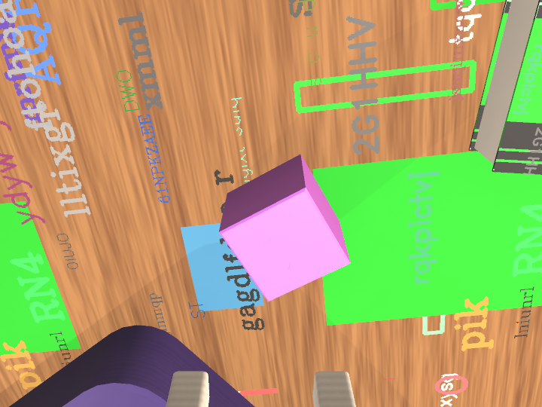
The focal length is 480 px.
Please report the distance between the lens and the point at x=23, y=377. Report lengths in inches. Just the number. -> 11.4
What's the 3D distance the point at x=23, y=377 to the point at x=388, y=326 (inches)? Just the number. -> 8.6
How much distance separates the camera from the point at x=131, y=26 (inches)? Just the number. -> 8.0
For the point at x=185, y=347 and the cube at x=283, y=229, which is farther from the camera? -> point at x=185, y=347
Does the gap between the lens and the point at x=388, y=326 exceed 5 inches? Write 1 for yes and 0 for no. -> 1
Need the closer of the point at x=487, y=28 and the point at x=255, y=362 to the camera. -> point at x=487, y=28
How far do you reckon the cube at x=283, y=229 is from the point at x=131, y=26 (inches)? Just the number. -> 4.2
